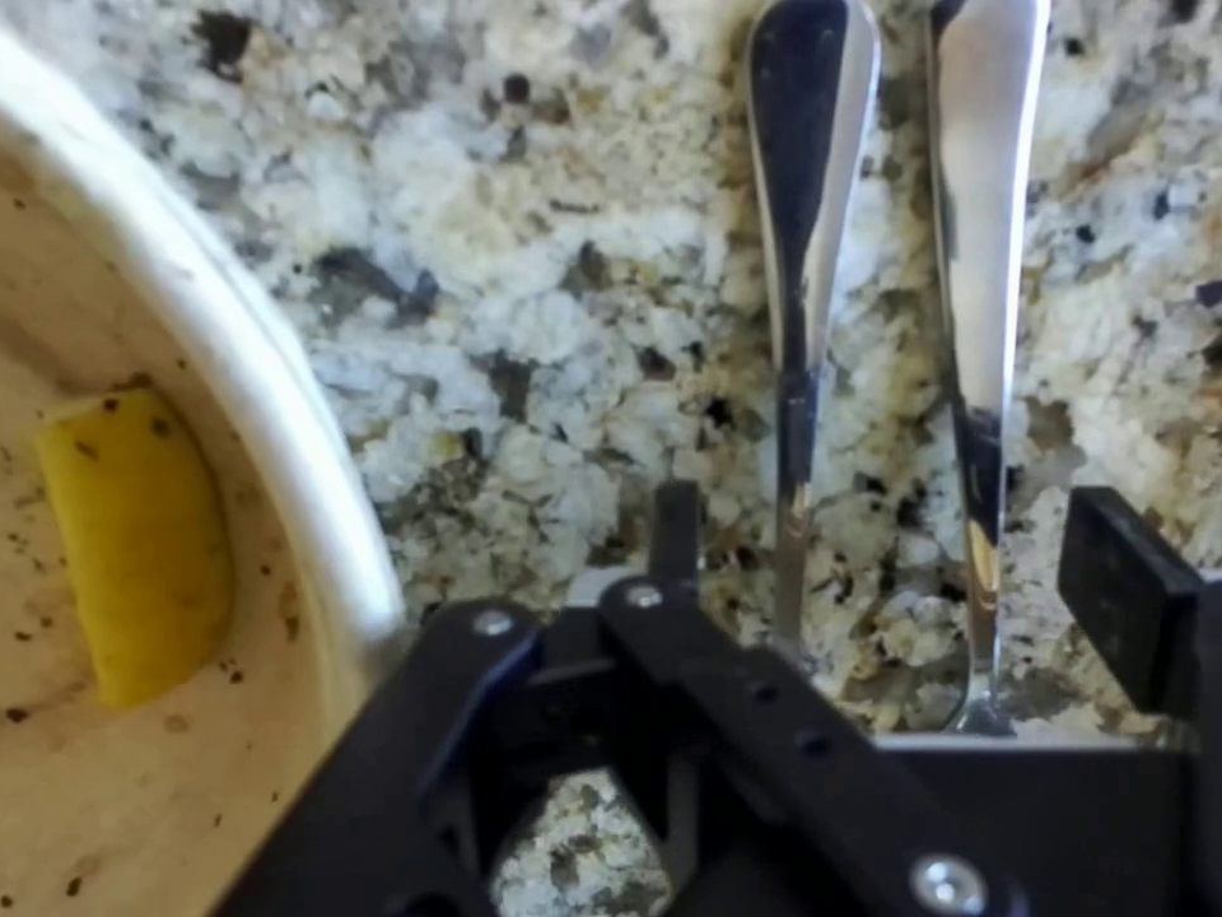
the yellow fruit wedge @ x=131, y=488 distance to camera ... 15.5 cm.
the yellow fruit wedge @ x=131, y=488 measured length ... 5.3 cm.
